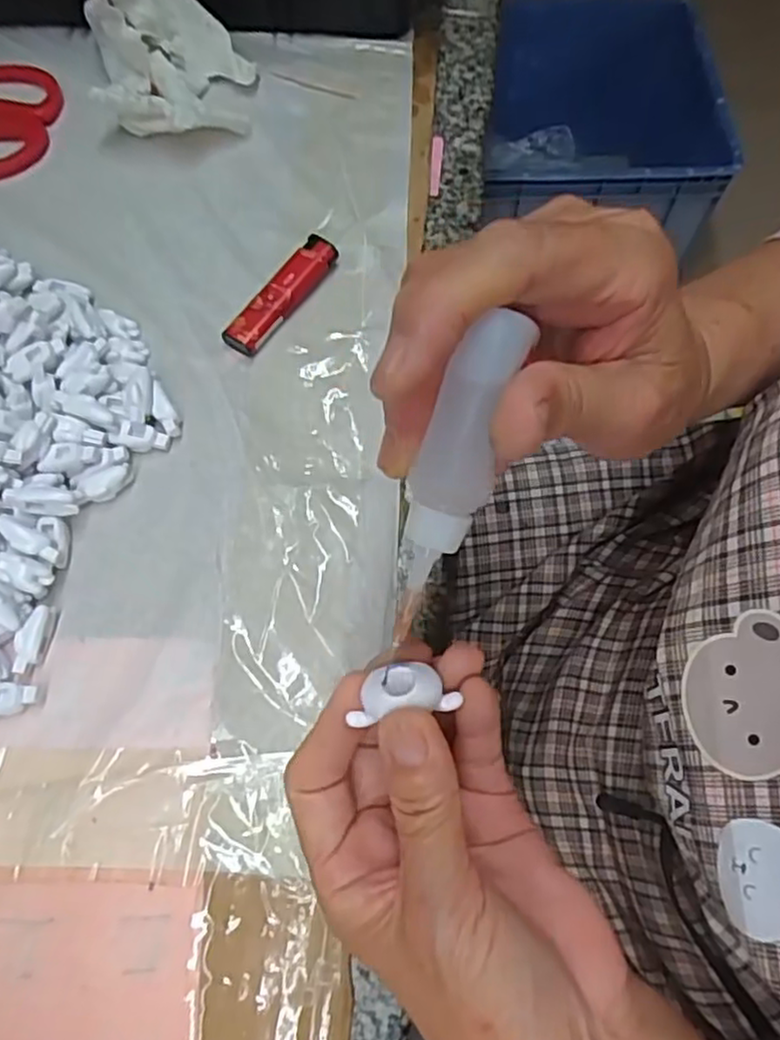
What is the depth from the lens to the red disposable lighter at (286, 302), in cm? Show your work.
Edge pixels: (332, 243), (232, 349)
Physical size across the line of sight ≈ 7.4 cm
Size in the image = √((332 - 232)² + (349 - 243)²) = 146 px
Focal length ≈ 680 px
Depth = focal length × physical size / size in the image = 680 × 7.4 / 146 = 34.5 cm
